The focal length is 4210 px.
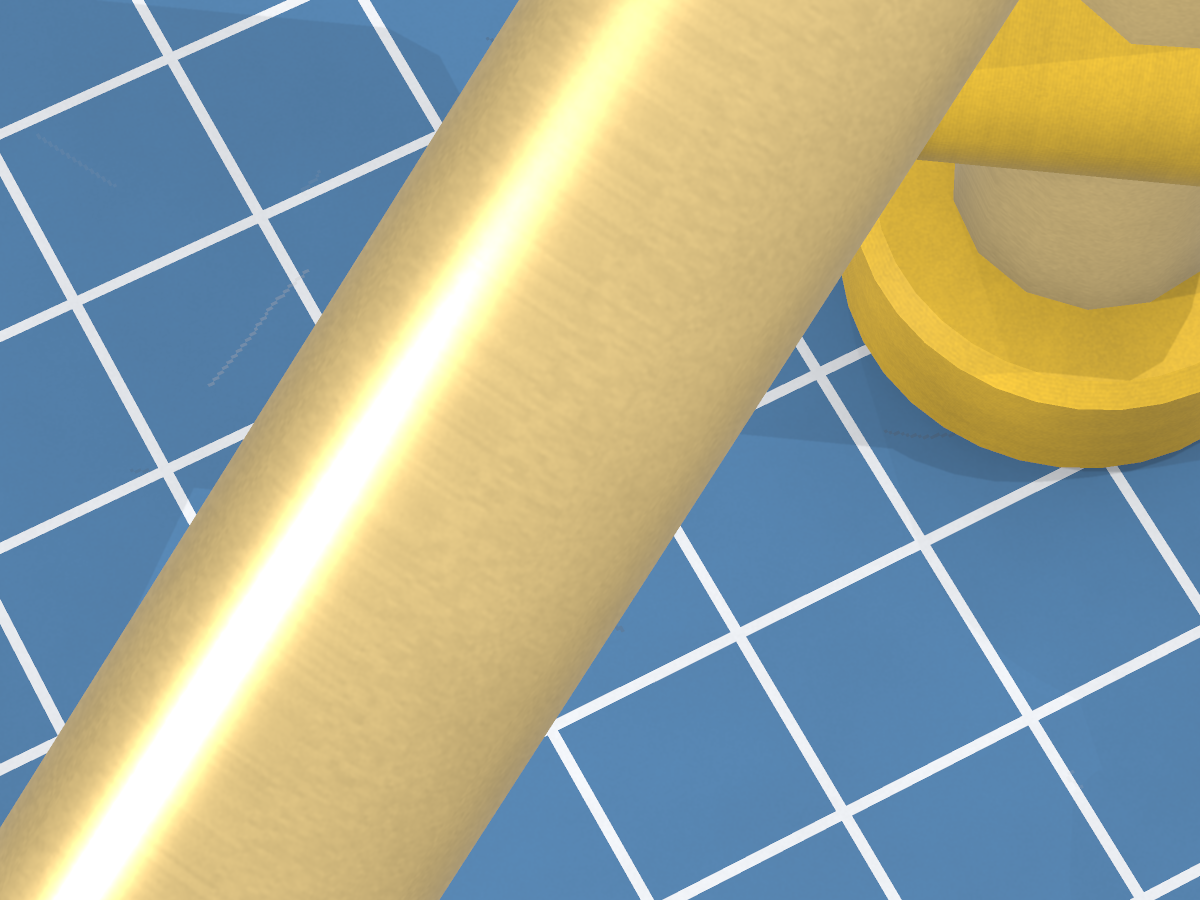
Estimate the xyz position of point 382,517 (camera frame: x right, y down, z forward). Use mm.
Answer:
(-27, 8, 515)

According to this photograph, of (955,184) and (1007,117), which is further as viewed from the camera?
(955,184)

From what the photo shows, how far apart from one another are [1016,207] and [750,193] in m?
0.268

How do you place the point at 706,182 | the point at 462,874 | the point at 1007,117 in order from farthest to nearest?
1. the point at 462,874
2. the point at 1007,117
3. the point at 706,182

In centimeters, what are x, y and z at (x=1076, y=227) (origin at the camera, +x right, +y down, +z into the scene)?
(8.7, -4.0, 76.5)

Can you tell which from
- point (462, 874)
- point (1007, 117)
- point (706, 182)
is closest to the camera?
point (706, 182)

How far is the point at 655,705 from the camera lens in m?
0.795

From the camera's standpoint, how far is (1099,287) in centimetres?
78.4

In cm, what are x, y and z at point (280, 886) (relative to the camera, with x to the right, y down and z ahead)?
(-4.0, 5.4, 52.1)

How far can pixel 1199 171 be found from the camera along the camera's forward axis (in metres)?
0.725

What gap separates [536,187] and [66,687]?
307 mm

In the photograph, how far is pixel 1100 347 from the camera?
0.789m

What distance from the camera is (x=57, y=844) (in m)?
0.528

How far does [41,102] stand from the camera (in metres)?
0.844

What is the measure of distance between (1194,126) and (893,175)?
0.655 ft

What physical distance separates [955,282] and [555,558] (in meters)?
0.288

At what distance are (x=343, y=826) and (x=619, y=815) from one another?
0.268 metres

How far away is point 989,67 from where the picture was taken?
706 millimetres

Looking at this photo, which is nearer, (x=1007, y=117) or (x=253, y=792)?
(x=253, y=792)

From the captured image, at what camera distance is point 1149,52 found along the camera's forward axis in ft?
2.306

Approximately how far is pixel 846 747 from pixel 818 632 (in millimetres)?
24

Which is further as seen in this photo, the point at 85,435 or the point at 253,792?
the point at 85,435

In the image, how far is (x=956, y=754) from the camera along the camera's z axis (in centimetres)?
79.2
